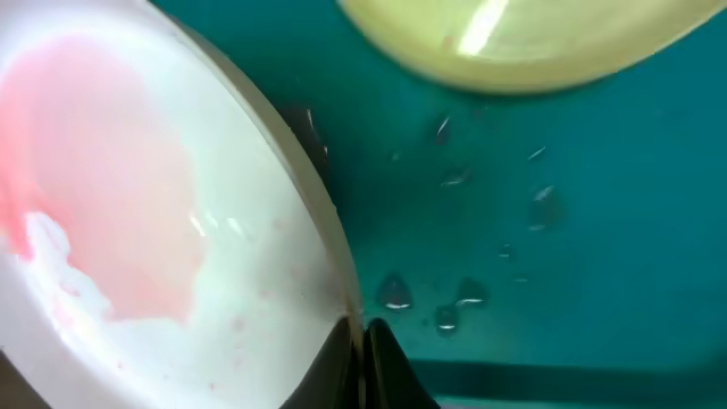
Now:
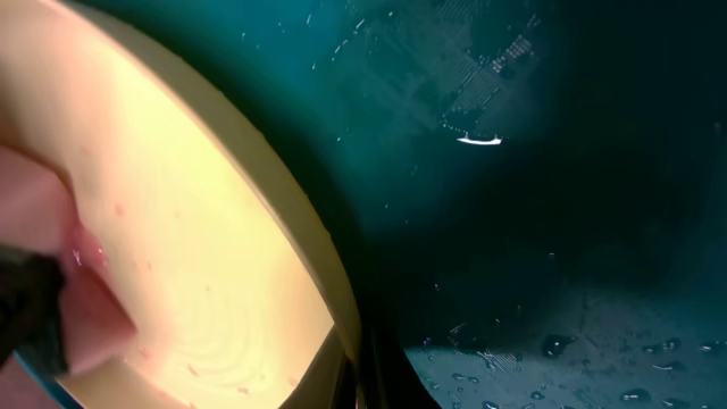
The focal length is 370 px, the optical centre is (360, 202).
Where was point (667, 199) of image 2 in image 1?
[470, 100]
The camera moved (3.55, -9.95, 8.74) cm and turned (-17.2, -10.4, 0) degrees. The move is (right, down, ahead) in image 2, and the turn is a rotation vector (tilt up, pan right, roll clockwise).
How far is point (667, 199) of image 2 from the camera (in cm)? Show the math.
Same point in image 1: (470, 100)
Lens distortion: small
Corrected for the turn = (470, 100) rotated by (17.2, 10.4, 0) degrees = (573, -50)
Disparity in y = -50 − 199 = -249 px
Pixels from centre = -50 − 202 = -252 px
Depth = (focal length × move down − pixels from centre × move ahead) ÷ disparity = (370 × (-9.95) − (-252) × 8.74) ÷ (-249) = (-3681.5 − (-2202.48)) ÷ (-249) = -1479.02 ÷ (-249) = 5.9 cm
